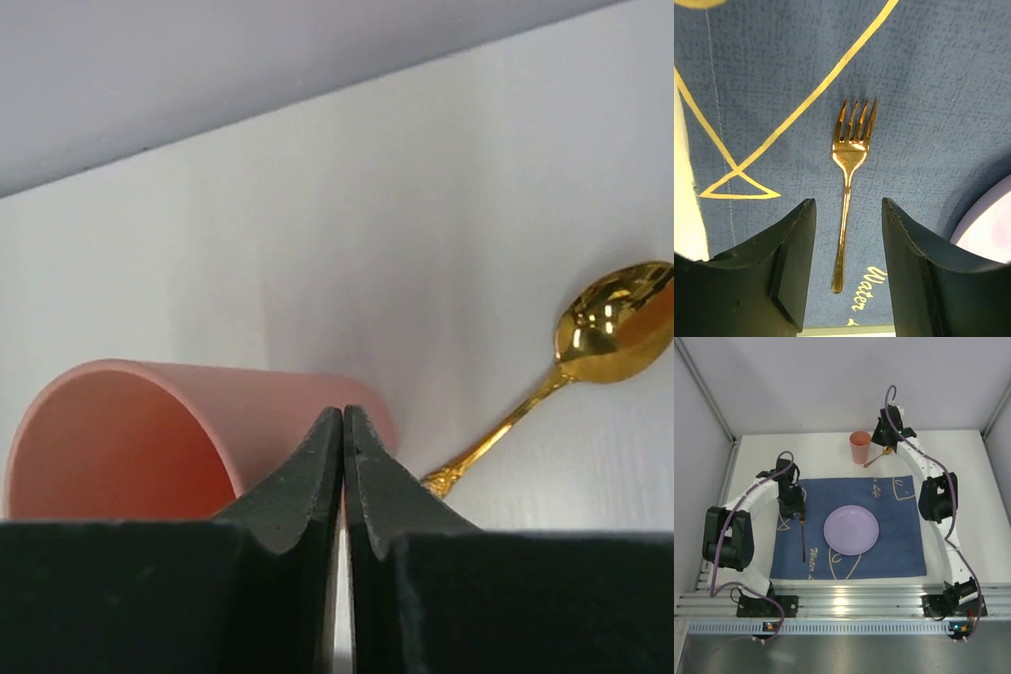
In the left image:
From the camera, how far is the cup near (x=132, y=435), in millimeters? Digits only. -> 186
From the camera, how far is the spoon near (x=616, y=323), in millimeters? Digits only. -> 194
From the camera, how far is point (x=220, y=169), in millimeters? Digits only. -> 284
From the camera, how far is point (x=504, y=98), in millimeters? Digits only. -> 220
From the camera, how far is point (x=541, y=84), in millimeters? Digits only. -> 214
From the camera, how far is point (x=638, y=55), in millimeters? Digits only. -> 199
